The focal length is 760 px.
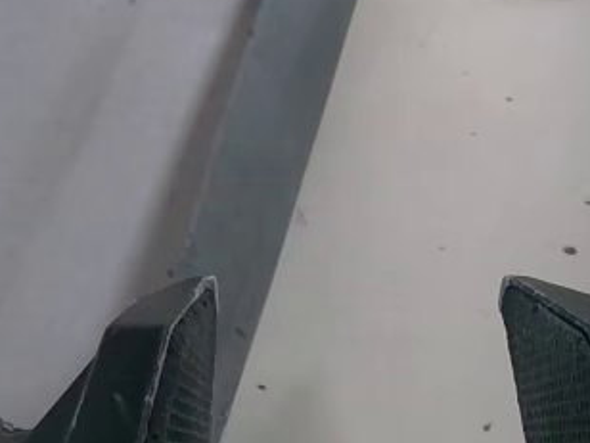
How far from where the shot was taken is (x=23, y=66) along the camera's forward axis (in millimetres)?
207

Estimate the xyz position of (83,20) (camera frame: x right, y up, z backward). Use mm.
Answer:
(-60, 57, -215)

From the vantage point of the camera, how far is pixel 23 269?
0.175 meters

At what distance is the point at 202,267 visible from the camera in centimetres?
13.7

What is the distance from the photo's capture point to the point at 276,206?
0.517ft

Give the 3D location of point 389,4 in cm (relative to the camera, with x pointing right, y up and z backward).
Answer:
(2.6, 5.9, -20.8)

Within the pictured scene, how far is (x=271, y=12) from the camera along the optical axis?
16.5 centimetres

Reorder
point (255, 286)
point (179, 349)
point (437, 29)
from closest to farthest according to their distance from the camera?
point (179, 349) → point (255, 286) → point (437, 29)

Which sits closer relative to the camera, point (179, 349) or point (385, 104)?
point (179, 349)

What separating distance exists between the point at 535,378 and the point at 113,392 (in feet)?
0.169

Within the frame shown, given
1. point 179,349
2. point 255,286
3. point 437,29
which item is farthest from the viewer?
point 437,29

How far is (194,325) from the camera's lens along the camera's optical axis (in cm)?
9.1

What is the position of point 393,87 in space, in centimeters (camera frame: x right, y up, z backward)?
(2.5, 3.4, -19.3)

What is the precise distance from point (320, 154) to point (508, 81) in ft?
0.169

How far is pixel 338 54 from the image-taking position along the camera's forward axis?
182 millimetres

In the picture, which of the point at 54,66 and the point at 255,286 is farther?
the point at 54,66

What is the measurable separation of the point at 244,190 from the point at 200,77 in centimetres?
6.3

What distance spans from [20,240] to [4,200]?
0.013 meters

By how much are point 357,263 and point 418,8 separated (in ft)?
0.262

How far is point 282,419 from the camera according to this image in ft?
0.494

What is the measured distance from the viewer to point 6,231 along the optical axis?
0.592ft
